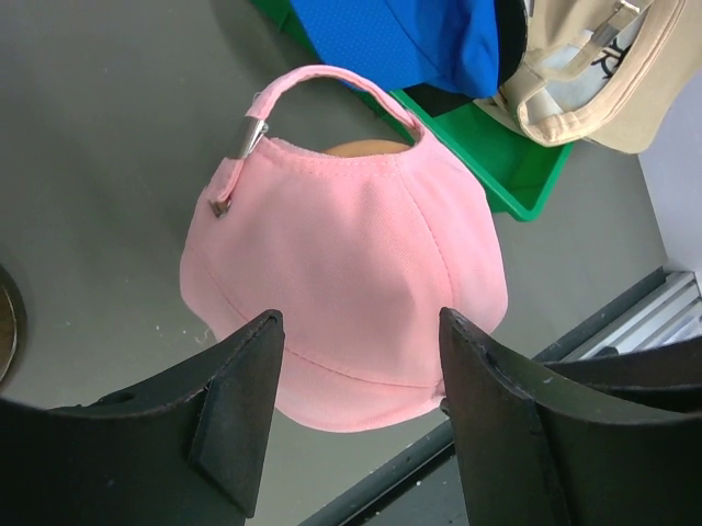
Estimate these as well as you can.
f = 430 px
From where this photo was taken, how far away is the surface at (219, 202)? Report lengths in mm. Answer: 185
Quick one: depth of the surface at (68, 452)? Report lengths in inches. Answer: 1.9
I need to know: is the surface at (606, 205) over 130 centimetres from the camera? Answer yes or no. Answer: No.
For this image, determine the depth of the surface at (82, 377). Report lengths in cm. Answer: 33.3
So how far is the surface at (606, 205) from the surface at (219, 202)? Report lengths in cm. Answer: 56.6
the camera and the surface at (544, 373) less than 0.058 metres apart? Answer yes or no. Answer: No.
